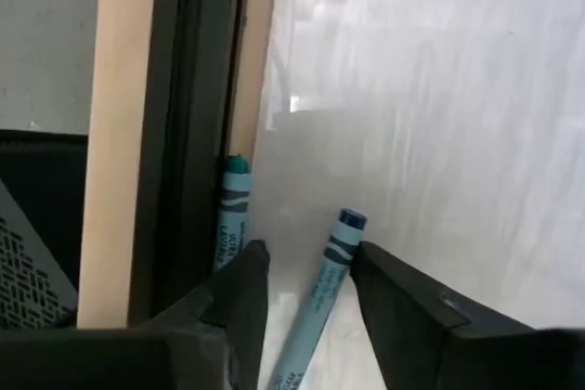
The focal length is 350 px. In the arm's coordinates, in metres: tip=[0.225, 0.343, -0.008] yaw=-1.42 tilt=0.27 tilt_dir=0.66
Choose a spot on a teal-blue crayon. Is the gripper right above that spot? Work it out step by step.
Teal-blue crayon: at (312, 309)
Going straight down, the gripper lands at: (313, 258)
Offset right in the picture ~ 0.001 m
Offset up in the picture ~ -0.012 m
Picture right, in the arm's axes = (cos(yaw), sin(yaw)) = (cos(-1.42), sin(-1.42)) = (0.150, -0.989)
Picture up, in the arm's axes = (-sin(yaw), cos(yaw)) = (0.989, 0.150)
Move = offset right * picture right + offset up * picture up = 0.001 * (0.150, -0.989) + (-0.012) * (0.989, 0.150) = (-0.012, -0.003) m
New position = tip + move = (0.225, 0.343) + (-0.012, -0.003) = (0.213, 0.340) m
Distance to move = sqrt((-0.012)**2 + (-0.003)**2) = 0.012 m
Lined up (within 0.02 m)? 0.012 < 0.02, so yes
